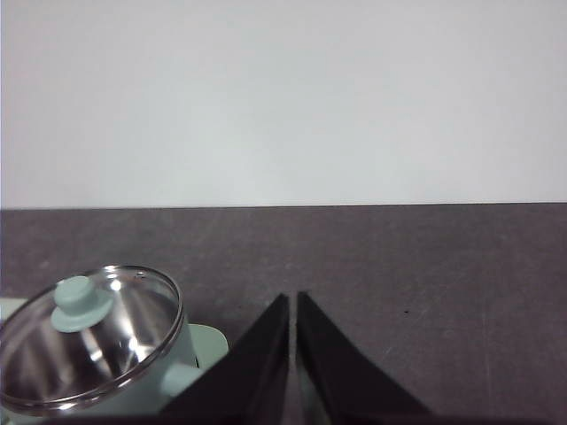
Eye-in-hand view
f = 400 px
Prompt: Checking alignment with the mint-green knob: does the arm go left or right?
Response: left

Prompt: Before grasping, in my camera's picture, do I need to go up or down to point straight at the lid?
Response: down

Prompt: How much left-right adjustment before the fingers are lined up with the lid? Report lengths in cm.
Response: left by 18.6 cm

Prompt: What is the depth gap between the gripper fingertips and the mint-green knob, along the approach direction only? Report lengths in cm.
Response: roughly 17.2 cm

